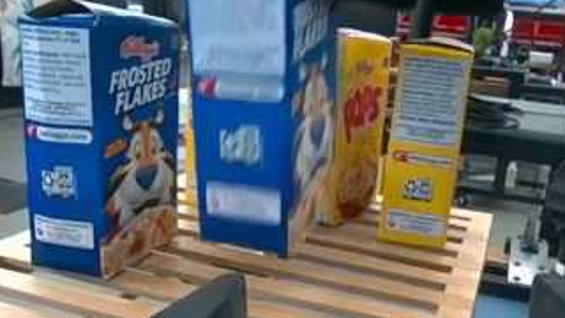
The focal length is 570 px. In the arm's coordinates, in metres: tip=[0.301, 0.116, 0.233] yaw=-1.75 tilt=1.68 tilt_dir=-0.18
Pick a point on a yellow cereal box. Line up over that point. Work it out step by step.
Yellow cereal box: pixel (362, 48)
Where the gripper would land: below the image
Gap right in the image ≈ 0.002 m
Gap up in the image ≈ 0.272 m
Image right, in the arm's axes = (cos(yaw), sin(yaw)) = (cos(-1.75), sin(-1.75)) = (-0.178, -0.984)
Image up, in the arm's axes = (-sin(yaw), cos(yaw)) = (0.984, -0.178)
Move = gap right × image right + gap up × image up = 0.002 × (-0.178, -0.984) + 0.272 × (0.984, -0.178) = (0.267, -0.050) m
New position = tip + move = (0.301, 0.116) + (0.267, -0.050) = (0.568, 0.066) m
Distance to move = √(0.267² + (-0.050)²) = 0.272 m
Lined up before moving (within 0.02 m)? 0.272 ≥ 0.02, so no
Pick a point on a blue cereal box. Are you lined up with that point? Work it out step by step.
Blue cereal box: pixel (99, 52)
Where the gripper would land: below the image
Gap right in the image ≈ -0.116 m
Gap up in the image ≈ 0.153 m
Image right, in the arm's axes = (cos(yaw), sin(yaw)) = (cos(-1.75), sin(-1.75)) = (-0.178, -0.984)
Image up, in the arm's axes = (-sin(yaw), cos(yaw)) = (0.984, -0.178)
Move = gap right × image right + gap up × image up = -0.116 × (-0.178, -0.984) + 0.153 × (0.984, -0.178) = (0.171, 0.087) m
New position = tip + move = (0.301, 0.116) + (0.171, 0.087) = (0.472, 0.203) m
Distance to move = √(0.171² + 0.087²) = 0.192 m
Lined up (within 0.02 m)? 0.192 ≥ 0.02, so no
